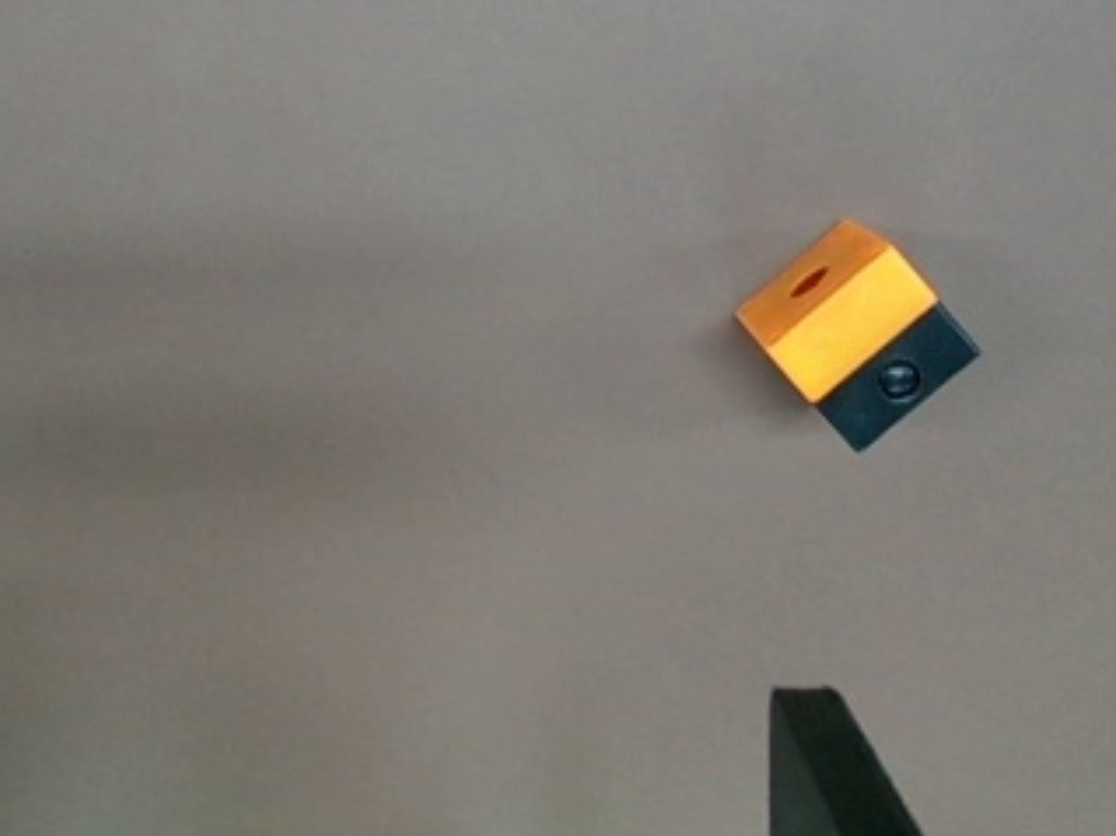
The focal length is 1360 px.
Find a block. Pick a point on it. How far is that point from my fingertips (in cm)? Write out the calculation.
Where the fingertips would meet: pixel (373, 715), depth ≈ 16.4 cm
Block: pixel (862, 337), depth ≈ 58.9 cm
Forward = object depth − fingertip depth = 58.9 − 16.4 = 42.5 cm
Right of the fingertips ≈ 18.5 cm
Down from the fingertips ≈ -1.0 cm
Straight-line distance = √(forward² + right² + down²) = √(42.5² + 18.5² + (-1.0)²) = 46.4 cm
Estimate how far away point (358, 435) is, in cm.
67.7
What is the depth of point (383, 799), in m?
0.711
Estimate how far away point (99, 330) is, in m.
0.669
